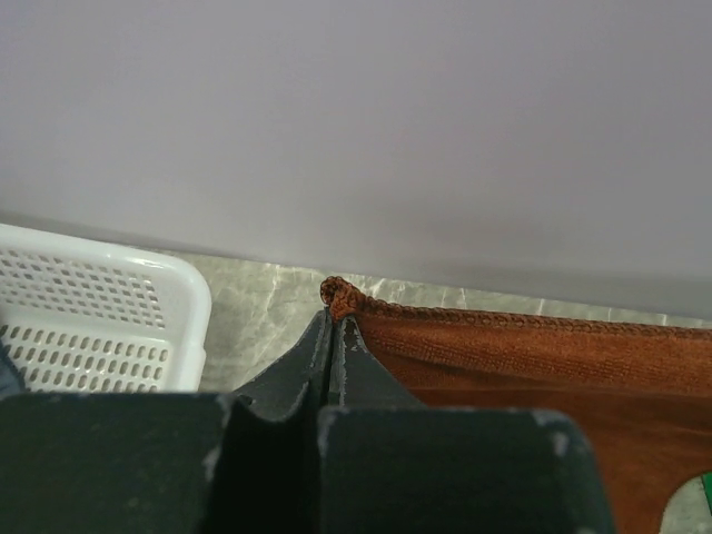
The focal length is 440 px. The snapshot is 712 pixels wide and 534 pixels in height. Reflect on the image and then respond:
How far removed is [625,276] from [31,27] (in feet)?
1.570

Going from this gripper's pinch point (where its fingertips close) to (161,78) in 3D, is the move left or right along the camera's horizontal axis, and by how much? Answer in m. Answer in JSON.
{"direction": "left", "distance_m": 0.095}

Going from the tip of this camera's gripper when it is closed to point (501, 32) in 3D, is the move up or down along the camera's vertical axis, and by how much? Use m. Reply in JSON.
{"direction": "up", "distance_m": 0.124}

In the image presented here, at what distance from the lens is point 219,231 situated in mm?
386

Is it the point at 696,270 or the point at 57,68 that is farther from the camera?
the point at 696,270

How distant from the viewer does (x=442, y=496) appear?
29 millimetres

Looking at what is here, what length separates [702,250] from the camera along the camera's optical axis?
1.177 feet

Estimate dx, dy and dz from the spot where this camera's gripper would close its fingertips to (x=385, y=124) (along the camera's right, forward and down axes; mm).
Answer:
(24, 99, -101)

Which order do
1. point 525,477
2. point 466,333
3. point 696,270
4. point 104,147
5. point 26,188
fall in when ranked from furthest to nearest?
1. point 696,270
2. point 26,188
3. point 104,147
4. point 466,333
5. point 525,477

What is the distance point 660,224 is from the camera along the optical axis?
32.5cm

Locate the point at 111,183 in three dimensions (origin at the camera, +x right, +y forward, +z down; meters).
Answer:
(-0.182, 0.324, -0.065)

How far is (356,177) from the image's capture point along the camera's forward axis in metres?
0.298

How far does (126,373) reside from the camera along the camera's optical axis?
1.200ft

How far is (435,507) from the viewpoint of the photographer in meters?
0.029

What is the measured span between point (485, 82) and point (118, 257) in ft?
0.857

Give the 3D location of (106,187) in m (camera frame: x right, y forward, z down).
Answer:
(-0.189, 0.329, -0.063)

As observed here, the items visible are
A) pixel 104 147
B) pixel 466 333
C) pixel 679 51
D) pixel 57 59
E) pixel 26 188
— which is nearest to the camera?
pixel 466 333

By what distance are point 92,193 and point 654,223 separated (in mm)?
431

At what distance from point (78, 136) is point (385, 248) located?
9.68 inches

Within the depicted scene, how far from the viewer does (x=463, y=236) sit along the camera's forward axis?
36.5 centimetres

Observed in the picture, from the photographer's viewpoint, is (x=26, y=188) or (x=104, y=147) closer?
(x=104, y=147)

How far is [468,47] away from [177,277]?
235 mm

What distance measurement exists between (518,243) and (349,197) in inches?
6.04

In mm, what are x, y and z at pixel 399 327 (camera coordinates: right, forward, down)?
(16, 151, 20)

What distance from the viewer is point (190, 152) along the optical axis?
0.285 m

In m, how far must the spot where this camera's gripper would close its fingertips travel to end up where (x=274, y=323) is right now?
0.273

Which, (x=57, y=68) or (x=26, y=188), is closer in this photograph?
(x=57, y=68)
